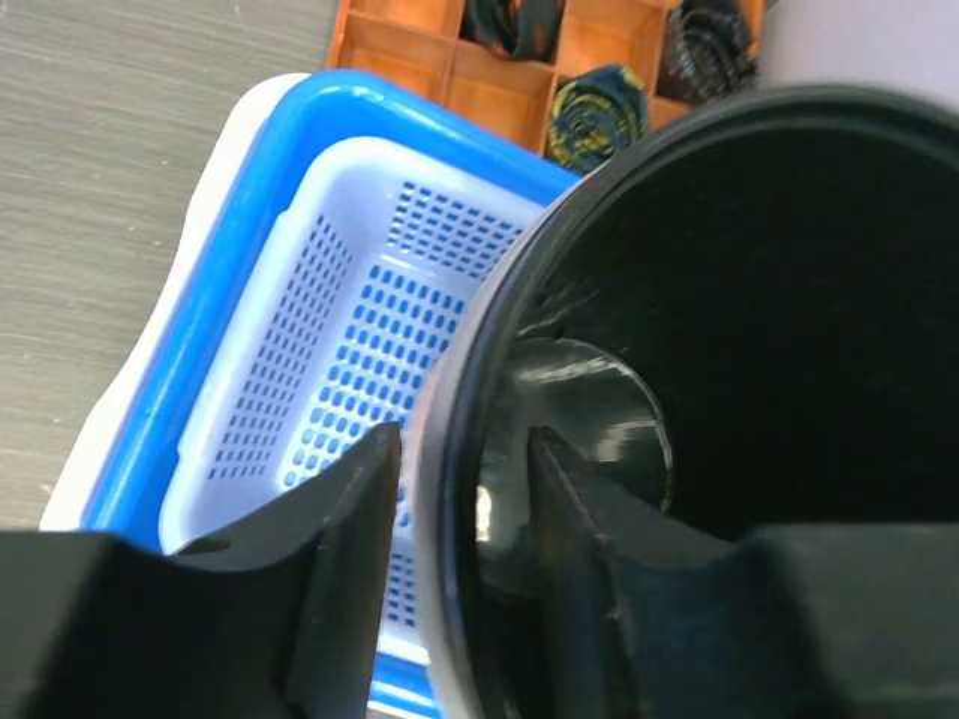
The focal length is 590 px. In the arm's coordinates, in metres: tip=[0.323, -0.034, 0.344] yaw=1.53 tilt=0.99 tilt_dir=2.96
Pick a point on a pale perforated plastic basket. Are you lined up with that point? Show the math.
Pale perforated plastic basket: pixel (381, 250)
Spot straight below the gripper: (462, 436)
Gap right in the image ≈ -0.008 m
Gap up in the image ≈ 0.127 m
Image right, in the arm's axes = (cos(yaw), sin(yaw)) = (cos(1.53), sin(1.53)) = (0.041, 0.999)
Image up, in the arm's axes = (-sin(yaw), cos(yaw)) = (-0.999, 0.041)
Move = gap right * image right + gap up * image up = -0.008 * (0.041, 0.999) + 0.127 * (-0.999, 0.041) = (-0.127, -0.003) m
New position = tip + move = (0.323, -0.034) + (-0.127, -0.003) = (0.196, -0.037) m
Length of the move = sqrt((-0.127)^2 + (-0.003)^2) = 0.127 m
Lined up (within 0.02 m)? 0.127 >= 0.02, so no
